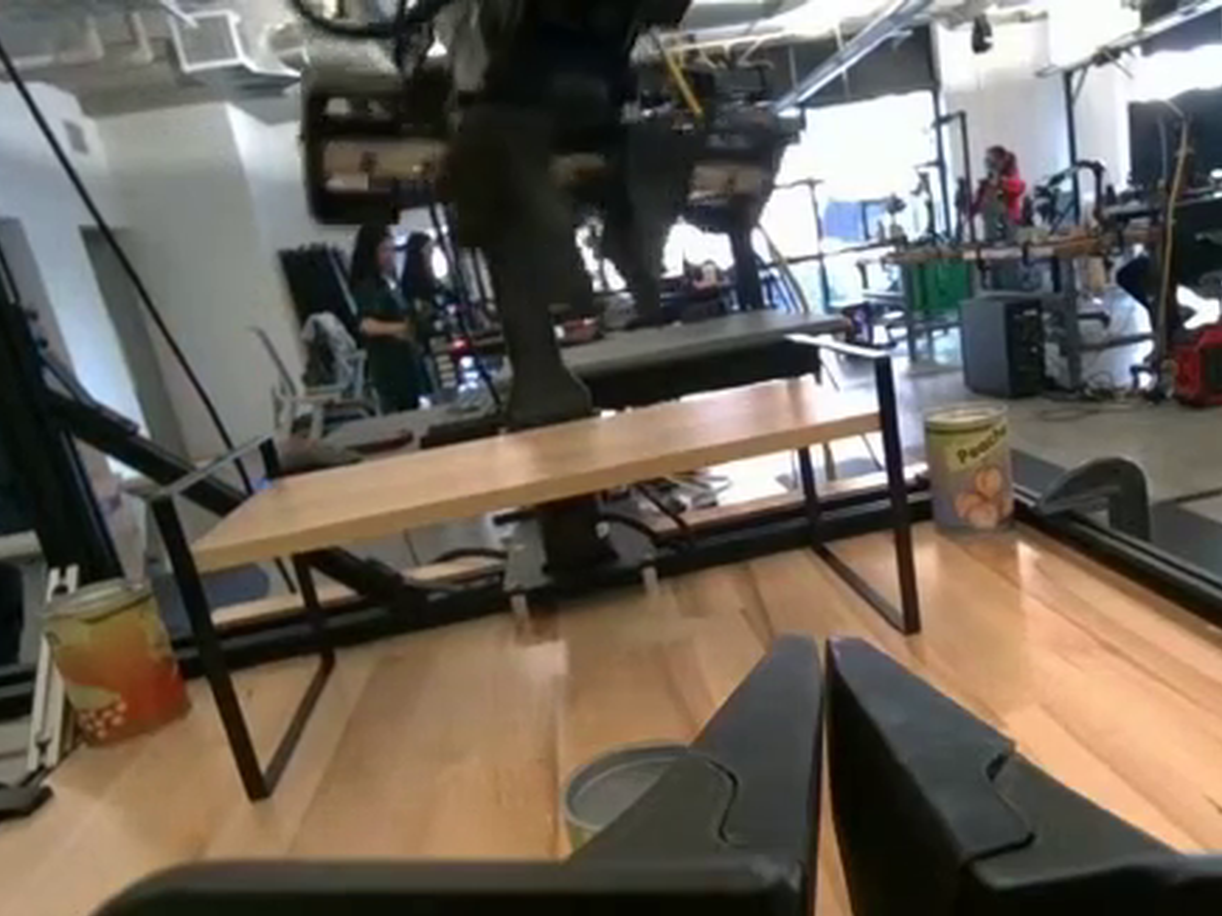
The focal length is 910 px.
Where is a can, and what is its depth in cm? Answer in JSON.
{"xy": [105, 622], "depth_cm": 60.0}
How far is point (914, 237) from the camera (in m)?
4.948
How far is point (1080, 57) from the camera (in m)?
4.722
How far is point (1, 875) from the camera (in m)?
0.482
